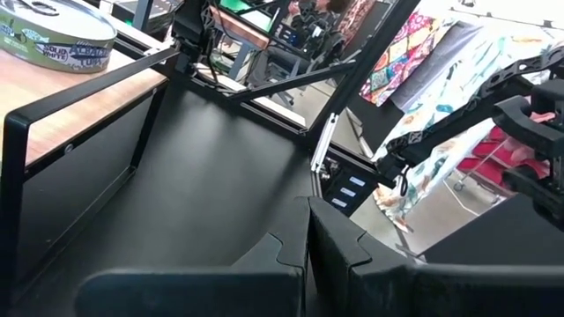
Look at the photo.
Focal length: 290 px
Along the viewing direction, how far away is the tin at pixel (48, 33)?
8.4 inches
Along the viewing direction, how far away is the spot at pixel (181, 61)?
25.1 inches
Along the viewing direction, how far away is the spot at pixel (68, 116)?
7.7 inches
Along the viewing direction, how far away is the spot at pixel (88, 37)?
9.2 inches
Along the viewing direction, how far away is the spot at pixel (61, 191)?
12.3 inches
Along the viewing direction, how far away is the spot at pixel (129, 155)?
15.9 inches
